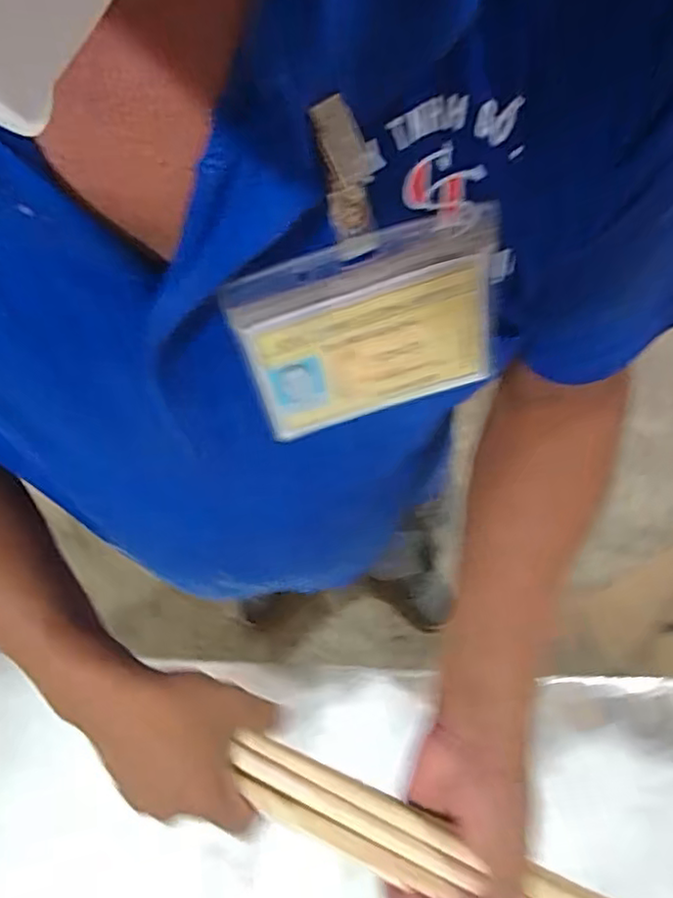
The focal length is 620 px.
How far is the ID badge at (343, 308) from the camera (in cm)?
23.8
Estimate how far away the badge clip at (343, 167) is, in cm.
19.1
